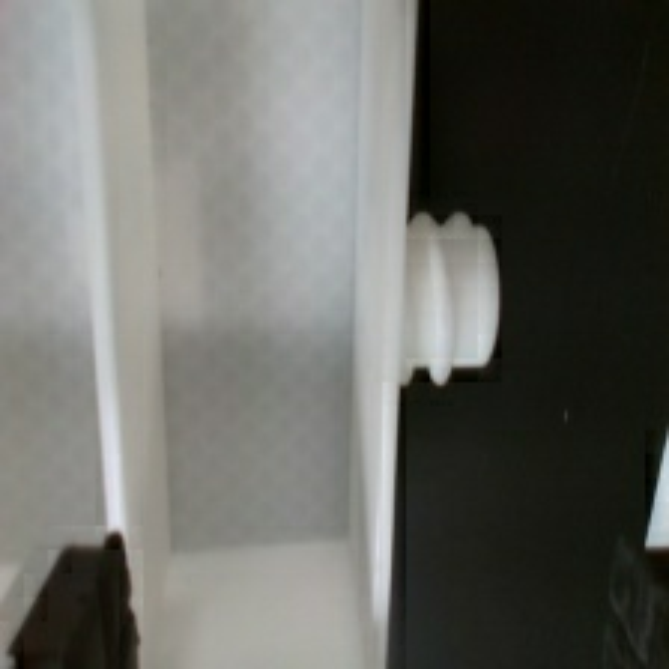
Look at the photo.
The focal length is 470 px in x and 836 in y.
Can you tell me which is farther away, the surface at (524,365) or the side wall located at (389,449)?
The surface at (524,365).

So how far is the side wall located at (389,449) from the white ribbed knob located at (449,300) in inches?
1.0 in.

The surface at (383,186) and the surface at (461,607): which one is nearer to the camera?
The surface at (383,186).

